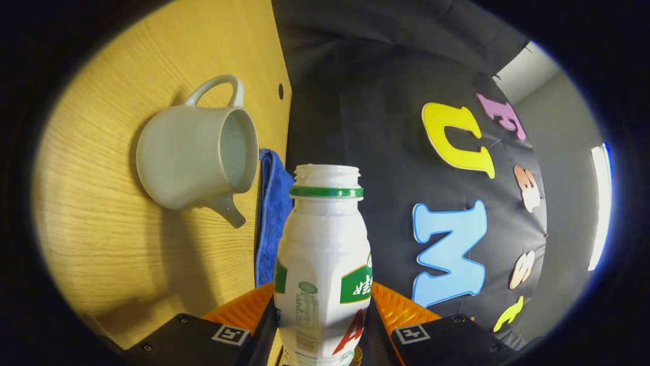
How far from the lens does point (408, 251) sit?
16.91 inches

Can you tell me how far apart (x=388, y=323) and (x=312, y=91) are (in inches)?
25.98

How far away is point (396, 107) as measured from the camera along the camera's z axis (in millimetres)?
556

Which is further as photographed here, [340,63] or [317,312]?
[340,63]

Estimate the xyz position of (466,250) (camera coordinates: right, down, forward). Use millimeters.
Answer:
(416, 212, 420)

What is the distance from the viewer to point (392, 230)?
0.447m

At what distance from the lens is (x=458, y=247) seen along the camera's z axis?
1.386 feet

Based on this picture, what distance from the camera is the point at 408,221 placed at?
451 mm

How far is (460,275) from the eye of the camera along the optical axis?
1.319ft

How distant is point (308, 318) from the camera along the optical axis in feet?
0.251

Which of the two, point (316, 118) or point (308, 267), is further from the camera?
point (316, 118)

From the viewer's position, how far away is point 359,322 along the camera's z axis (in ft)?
0.274

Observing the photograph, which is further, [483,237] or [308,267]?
[483,237]

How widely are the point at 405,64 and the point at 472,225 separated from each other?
2.214 ft

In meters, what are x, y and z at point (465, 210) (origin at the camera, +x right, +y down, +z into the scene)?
(0.412, 0.080, 0.452)

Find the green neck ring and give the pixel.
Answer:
[326, 192]

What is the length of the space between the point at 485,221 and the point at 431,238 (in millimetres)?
238

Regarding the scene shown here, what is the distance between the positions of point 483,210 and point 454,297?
32.0 cm
